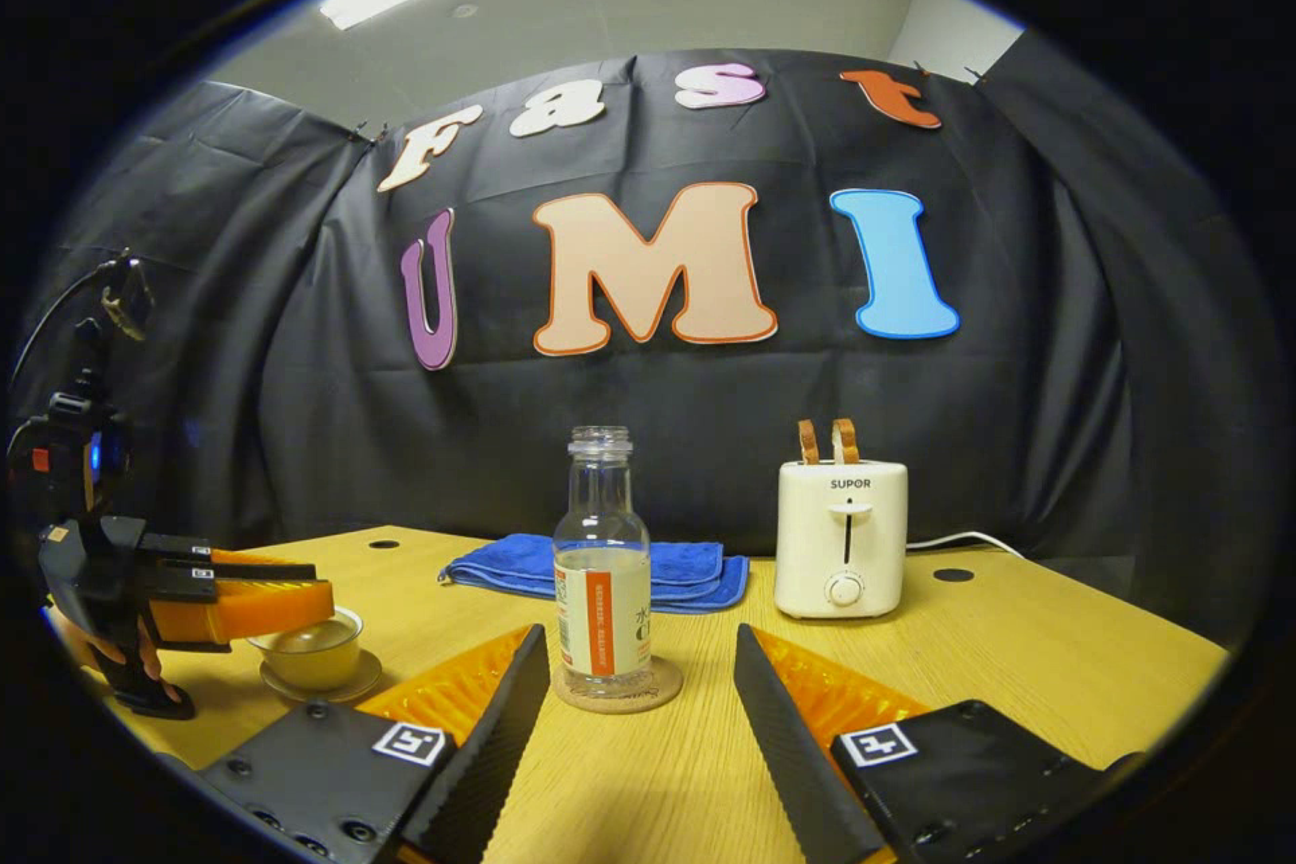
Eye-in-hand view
Question: To set a block down between the bottle at (600, 535) and the boxy cream toaster in the image, which side of the boxy cream toaster should it go on, right or left?
Answer: left

Question: With +z pointing forward from the camera, does the bottle at (600, 535) have the greater z coordinate compared with the boxy cream toaster?
Answer: no

Question: A person stands opposite the camera, facing it. Is 'reach right from the boxy cream toaster' the right advice for getting the bottle at (600, 535)?
Answer: yes

